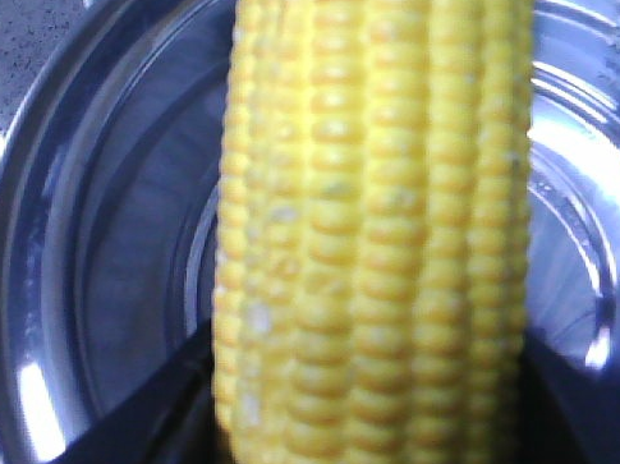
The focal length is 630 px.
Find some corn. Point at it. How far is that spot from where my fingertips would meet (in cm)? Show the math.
Where the fingertips would meet: at (362, 363), depth ≈ 11.7 cm
Corn: at (371, 232), depth ≈ 8.1 cm
Forward = object depth - fingertip depth = 8.1 - 11.7 = -3.6 cm
Right of the fingertips ≈ 0.0 cm
Down from the fingertips ≈ -2.7 cm
Total distance = √(forward² + right² + down²) = √((-3.6)² + 0.0² + (-2.7)²) = 4.5 cm
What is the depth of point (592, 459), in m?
0.069
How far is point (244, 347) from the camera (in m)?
0.085
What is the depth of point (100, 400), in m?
0.164
